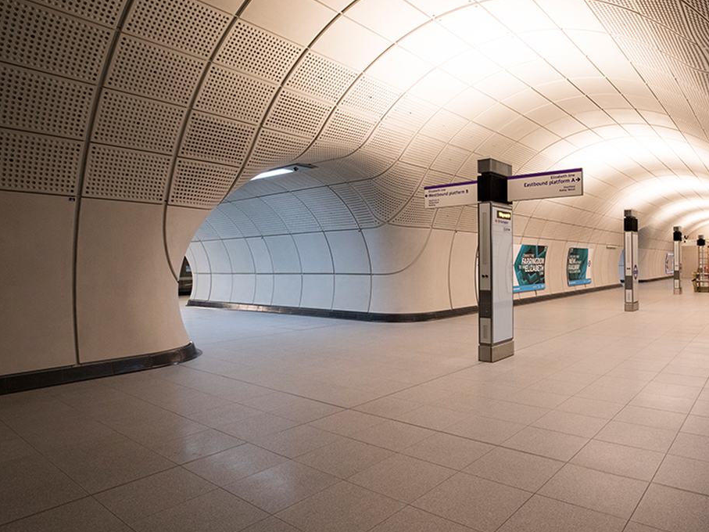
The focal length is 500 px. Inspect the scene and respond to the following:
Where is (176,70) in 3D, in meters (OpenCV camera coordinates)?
(-2.53, -2.77, 7.08)

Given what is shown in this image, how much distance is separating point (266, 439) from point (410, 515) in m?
1.97

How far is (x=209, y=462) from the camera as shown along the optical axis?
4.31 meters

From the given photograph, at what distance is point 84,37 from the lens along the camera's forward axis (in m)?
6.09

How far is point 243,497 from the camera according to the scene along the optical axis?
144 inches

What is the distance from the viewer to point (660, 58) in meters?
8.13

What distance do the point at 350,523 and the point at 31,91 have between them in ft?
20.6

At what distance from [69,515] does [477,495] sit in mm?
2845

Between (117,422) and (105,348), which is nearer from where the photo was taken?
(117,422)

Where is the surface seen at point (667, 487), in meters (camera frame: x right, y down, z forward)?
(2.32, 1.64, 3.74)

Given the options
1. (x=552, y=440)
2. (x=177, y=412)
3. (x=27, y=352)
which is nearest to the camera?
(x=552, y=440)

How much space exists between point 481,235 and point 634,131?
9.43 metres

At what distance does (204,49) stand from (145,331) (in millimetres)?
4636

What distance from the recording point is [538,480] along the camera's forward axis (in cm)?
389

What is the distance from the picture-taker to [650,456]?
171 inches

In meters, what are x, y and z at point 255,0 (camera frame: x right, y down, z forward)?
(-1.32, -3.52, 6.63)

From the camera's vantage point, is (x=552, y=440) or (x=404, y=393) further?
(x=404, y=393)

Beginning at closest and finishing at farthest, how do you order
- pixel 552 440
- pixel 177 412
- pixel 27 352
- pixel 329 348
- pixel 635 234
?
1. pixel 552 440
2. pixel 177 412
3. pixel 27 352
4. pixel 329 348
5. pixel 635 234

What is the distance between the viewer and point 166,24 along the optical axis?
254 inches

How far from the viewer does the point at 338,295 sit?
53.1 feet

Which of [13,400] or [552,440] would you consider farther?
[13,400]

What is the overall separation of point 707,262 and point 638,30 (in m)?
44.1

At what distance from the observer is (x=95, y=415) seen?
5780 mm
